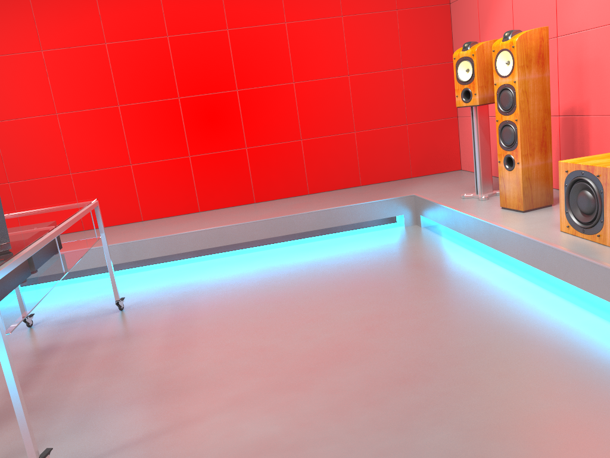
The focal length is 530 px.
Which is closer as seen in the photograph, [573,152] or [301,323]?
[301,323]

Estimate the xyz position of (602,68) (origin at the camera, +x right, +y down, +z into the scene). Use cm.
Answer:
(172, -92, 305)

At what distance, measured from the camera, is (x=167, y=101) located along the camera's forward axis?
14.7 ft

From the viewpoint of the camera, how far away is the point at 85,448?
1820 mm

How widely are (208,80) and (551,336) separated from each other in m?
3.43

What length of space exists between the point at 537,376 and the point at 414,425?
1.70 ft

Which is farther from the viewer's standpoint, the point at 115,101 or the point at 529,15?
the point at 115,101

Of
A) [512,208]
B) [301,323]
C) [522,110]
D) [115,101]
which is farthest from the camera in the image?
[115,101]

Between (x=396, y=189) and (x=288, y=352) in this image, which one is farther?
(x=396, y=189)

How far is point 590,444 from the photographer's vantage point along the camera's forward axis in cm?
150

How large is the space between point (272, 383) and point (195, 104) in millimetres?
3077

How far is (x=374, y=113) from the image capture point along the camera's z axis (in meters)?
4.81

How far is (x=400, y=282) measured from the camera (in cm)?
300

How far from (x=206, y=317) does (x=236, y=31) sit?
268cm

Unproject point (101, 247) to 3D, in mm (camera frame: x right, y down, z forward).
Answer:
(-1484, 133, 3855)

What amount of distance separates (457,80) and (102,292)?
2817mm

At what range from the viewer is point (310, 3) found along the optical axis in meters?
4.52

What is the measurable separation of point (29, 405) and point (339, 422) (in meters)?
1.32

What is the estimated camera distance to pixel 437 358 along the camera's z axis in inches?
82.8

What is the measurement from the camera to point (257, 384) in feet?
6.86

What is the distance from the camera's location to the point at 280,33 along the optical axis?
4.53 m

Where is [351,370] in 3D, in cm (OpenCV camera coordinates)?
(18, 56, 210)

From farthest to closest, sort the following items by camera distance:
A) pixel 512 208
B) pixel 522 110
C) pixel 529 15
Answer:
pixel 529 15
pixel 512 208
pixel 522 110
